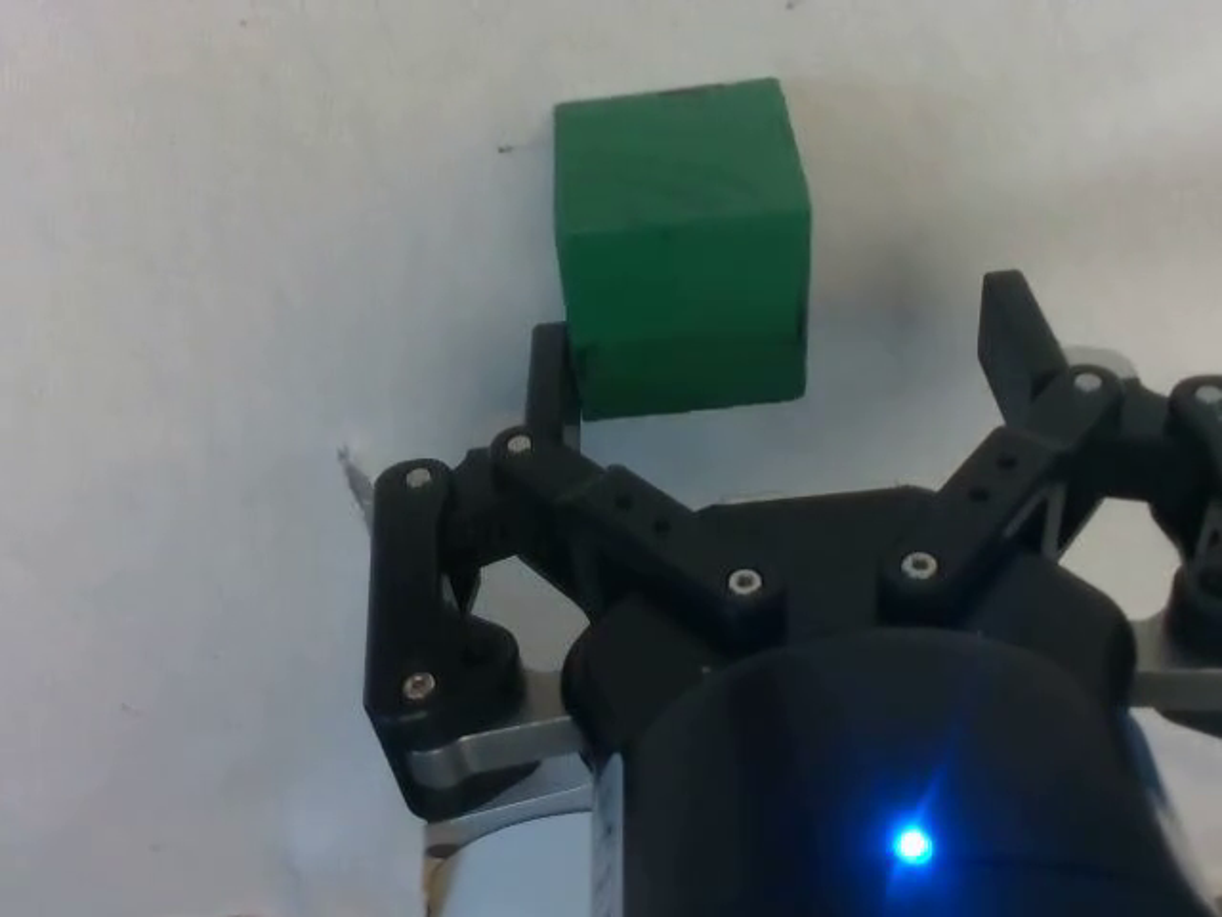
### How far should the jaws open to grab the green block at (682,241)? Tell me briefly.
The true width of the green block at (682,241) is 48 mm.

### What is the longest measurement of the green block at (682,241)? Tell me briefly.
The overall length of the green block at (682,241) works out to 67 mm.

